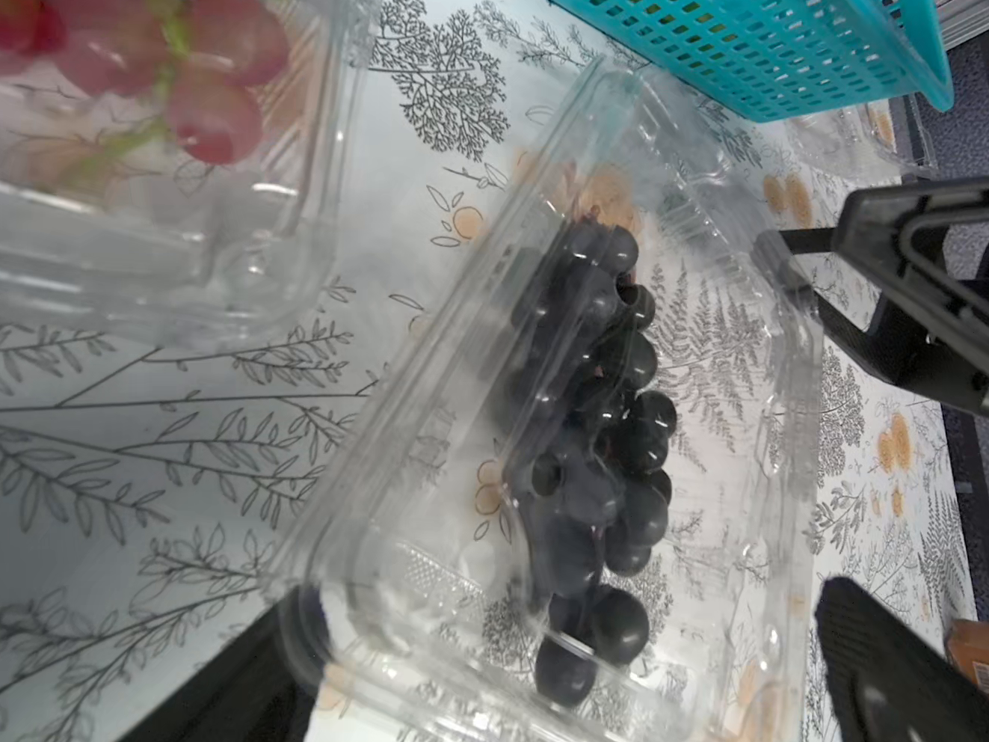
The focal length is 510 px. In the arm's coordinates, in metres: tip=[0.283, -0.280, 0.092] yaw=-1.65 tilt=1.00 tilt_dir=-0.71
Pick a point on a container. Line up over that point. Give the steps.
Container: at (427, 550)
Going straight down, the gripper lands at: (397, 556)
Gap right in the image ≈ 0.009 m
Gap up in the image ≈ 0.001 m
Image right, in the arm's axes = (cos(yaw), sin(yaw)) = (cos(-1.65), sin(-1.65)) = (-0.079, -0.997)
Image up, in the arm's axes = (-sin(yaw), cos(yaw)) = (0.997, -0.079)
Move = gap right × image right + gap up × image up = 0.009 × (-0.079, -0.997) + 0.001 × (0.997, -0.079) = (0.000, -0.009) m
New position = tip + move = (0.283, -0.280) + (0.000, -0.009) = (0.283, -0.289) m
Distance to move = √(0.000² + (-0.009)²) = 0.009 m
Lined up to begin with (within 0.02 m)? 0.009 < 0.02, so yes
